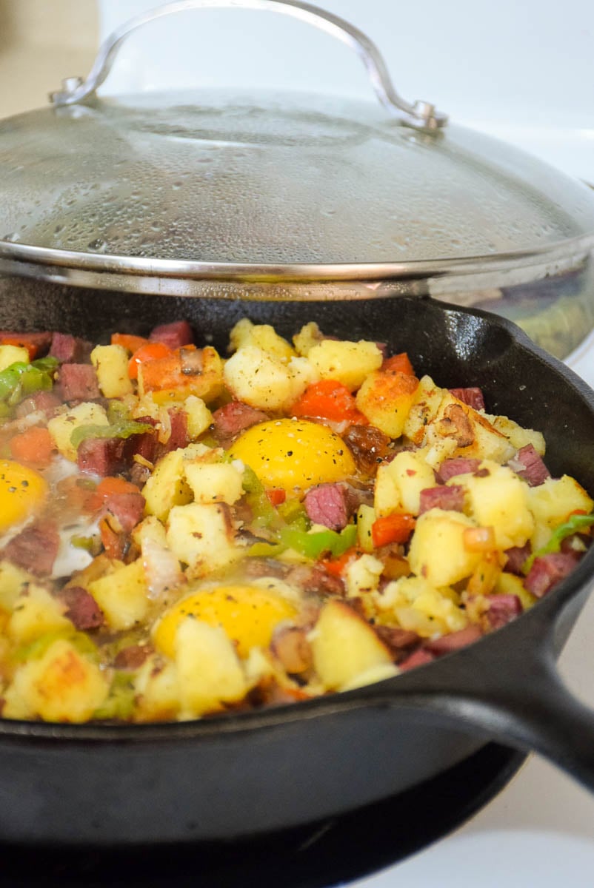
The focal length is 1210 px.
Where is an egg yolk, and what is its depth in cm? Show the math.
Pixel: (227, 614)
Opposite edges: (156, 625), (295, 609)
Span in pixels = √((295 - 156)² + (625 - 609)²) = 140 px
Real span ≈ 3.9 cm
Distance = focal length · real span / span in pixels = 1210 · 3.9 / 140 = 33.7 cm
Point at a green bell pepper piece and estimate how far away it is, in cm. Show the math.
Pixel: (109, 431)
Opposite edges: (70, 436), (151, 425)
Span in pixels = √((151 - 70)² + (436 - 425)²) = 82 px
Real span ≈ 2.9 cm
Distance = focal length · real span / span in pixels = 1210 · 2.9 / 82 = 42.8 cm
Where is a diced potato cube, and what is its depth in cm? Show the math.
Pixel: (207, 667)
Opposite edges: (191, 617), (218, 709)
Span in pixels = √((218 - 191)² + (709 - 617)²) = 96 px
Real span ≈ 2.3 cm
Distance = focal length · real span / span in pixels = 1210 · 2.3 / 96 = 29.0 cm
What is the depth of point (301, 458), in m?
0.418
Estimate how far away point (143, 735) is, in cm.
26.4
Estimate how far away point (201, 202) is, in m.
0.419
